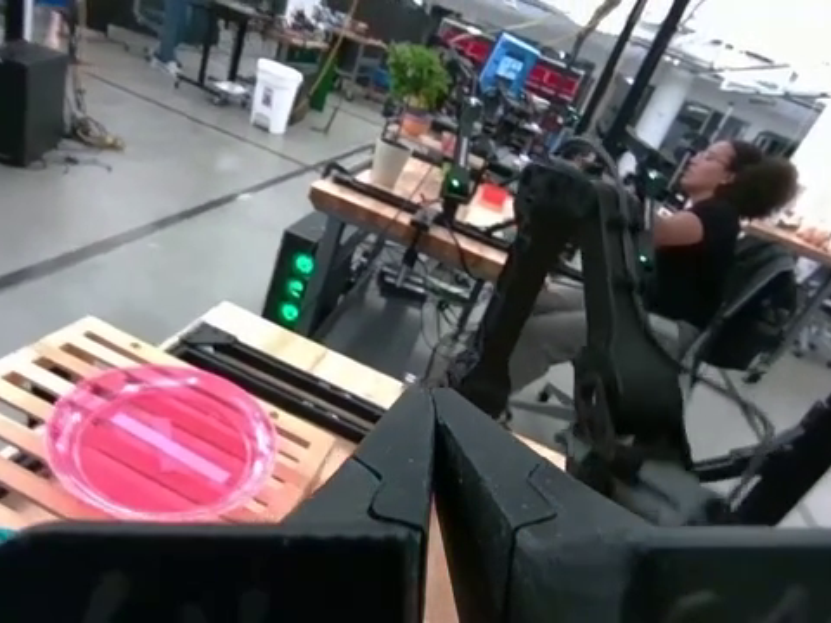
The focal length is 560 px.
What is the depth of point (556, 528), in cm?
5.6
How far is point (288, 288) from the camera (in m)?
2.342
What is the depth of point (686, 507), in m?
0.367
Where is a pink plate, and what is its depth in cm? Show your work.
Position in the image: (160, 431)
Endpoints: (46, 438), (275, 449)
Size in the image = sqrt((275 - 46)^2 + (449 - 438)^2) = 229 px
Physical size: about 15.3 cm
Distance = focal length * physical size / size in the image = 560 * 15.3 / 229 = 37.4 cm
